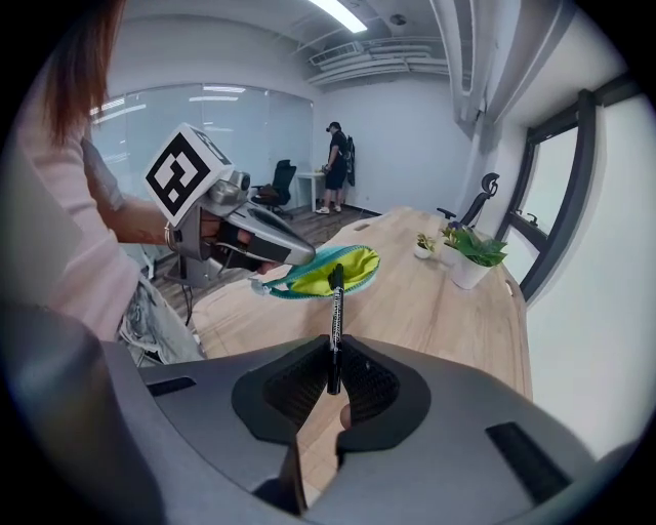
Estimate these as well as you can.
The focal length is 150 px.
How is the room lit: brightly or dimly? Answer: Brightly lit
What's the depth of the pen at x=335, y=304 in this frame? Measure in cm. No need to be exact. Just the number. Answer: 14
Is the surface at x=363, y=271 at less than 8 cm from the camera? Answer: no
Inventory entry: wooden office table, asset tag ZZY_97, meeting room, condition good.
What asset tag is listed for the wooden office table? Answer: ZZY_97
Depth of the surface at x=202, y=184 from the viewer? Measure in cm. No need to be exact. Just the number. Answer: 9
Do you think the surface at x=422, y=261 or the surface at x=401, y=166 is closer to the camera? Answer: surface at x=422, y=261
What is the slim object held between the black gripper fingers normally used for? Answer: Writing or drawing
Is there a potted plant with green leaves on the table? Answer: Yes, a green potted plant sits on the table.
